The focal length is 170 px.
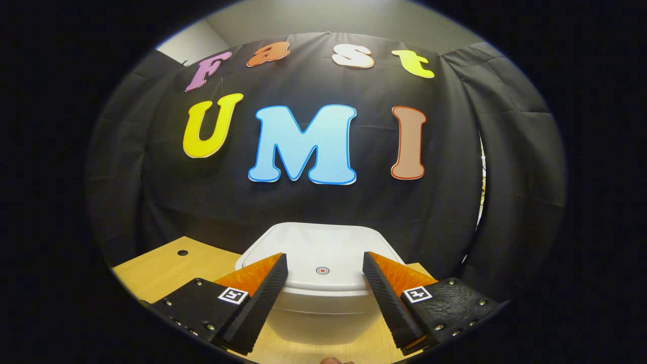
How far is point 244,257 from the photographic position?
15.1 centimetres

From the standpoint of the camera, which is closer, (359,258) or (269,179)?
(359,258)

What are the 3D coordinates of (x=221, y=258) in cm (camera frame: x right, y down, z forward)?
(-41.4, 32.1, 48.0)

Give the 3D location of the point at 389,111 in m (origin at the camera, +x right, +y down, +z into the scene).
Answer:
(0.216, -0.288, 0.455)

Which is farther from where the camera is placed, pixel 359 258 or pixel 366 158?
pixel 366 158

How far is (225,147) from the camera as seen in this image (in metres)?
0.47

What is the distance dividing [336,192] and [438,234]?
1.546 feet

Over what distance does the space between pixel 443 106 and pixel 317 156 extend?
57.7 cm

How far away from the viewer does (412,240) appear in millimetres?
548

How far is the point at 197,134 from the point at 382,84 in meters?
0.73

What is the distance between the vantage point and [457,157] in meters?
0.46

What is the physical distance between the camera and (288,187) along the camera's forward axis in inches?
18.84

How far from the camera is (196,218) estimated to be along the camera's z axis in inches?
19.85

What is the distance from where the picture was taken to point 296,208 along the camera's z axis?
495 millimetres

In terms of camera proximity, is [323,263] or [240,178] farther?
[240,178]

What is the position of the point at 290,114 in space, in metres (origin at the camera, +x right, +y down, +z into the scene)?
(-0.110, -0.261, 0.452)

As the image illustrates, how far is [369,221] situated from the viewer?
20.60 inches

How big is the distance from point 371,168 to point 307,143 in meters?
0.21

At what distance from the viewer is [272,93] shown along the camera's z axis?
0.45m

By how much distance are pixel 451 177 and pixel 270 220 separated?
2.264 feet

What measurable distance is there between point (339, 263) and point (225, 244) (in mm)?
582
